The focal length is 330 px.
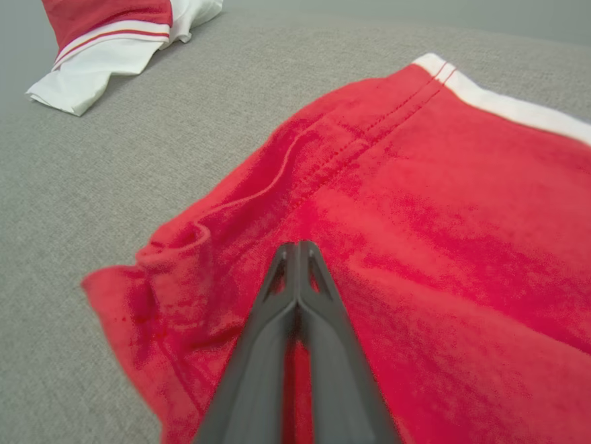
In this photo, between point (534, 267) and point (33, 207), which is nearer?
point (534, 267)

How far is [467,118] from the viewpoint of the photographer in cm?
17.4

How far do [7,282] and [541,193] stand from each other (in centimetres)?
26.6

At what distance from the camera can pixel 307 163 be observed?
0.159m

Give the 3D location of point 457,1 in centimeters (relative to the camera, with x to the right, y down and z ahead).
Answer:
(22.6, -30.7, 46.1)

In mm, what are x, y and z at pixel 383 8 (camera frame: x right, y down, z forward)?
(141, -342, 531)

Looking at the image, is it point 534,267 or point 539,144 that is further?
point 539,144

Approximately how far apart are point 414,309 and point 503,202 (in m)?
0.067

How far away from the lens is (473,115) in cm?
17.6

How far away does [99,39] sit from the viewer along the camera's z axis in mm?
303

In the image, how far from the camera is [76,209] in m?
0.193

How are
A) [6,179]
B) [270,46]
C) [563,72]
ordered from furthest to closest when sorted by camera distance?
[270,46] > [6,179] > [563,72]

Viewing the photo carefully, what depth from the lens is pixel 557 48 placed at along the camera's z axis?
8.52 inches

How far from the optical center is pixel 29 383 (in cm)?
13.3

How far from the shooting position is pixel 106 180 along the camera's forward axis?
0.671 feet

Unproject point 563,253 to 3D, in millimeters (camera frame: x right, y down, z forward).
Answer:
(99, 12, 124)

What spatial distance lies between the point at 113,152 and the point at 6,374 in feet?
0.468

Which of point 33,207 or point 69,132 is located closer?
point 33,207

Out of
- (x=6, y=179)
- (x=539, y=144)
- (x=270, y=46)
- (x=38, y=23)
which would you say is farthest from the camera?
(x=38, y=23)

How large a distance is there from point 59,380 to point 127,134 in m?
0.166

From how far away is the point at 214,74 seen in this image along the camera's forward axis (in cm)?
26.5

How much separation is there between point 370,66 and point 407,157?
0.105 meters
